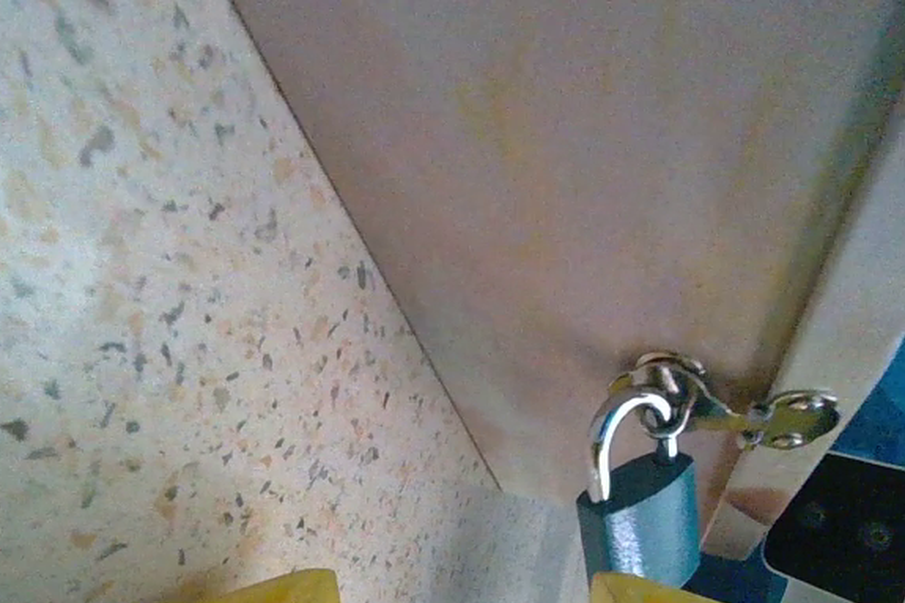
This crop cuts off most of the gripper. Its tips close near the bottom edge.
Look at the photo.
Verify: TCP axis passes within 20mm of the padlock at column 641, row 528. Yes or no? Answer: No
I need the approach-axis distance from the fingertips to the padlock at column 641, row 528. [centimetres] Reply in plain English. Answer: Counting only the direction the gripper points, the padlock at column 641, row 528 is ahead of the jaw tips by 2.2cm.
